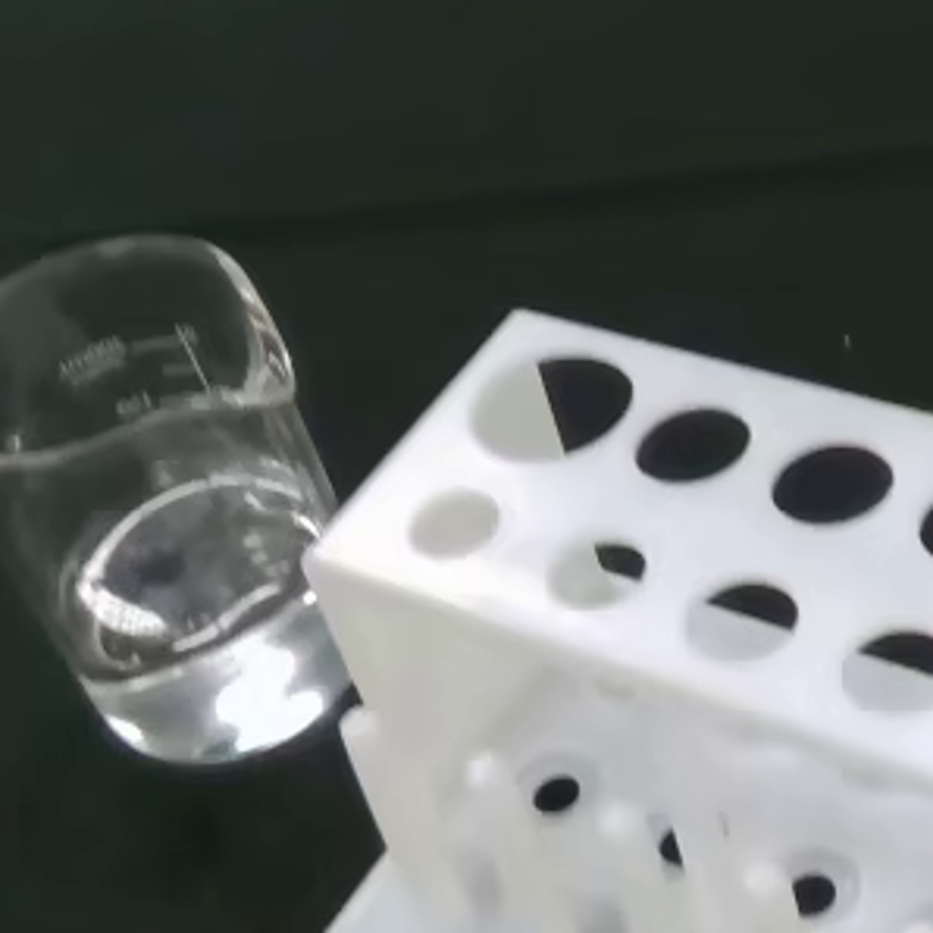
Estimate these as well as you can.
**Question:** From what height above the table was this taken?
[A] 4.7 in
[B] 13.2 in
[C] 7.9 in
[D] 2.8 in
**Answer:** B

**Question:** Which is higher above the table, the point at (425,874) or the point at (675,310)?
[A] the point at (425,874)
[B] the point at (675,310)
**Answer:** A

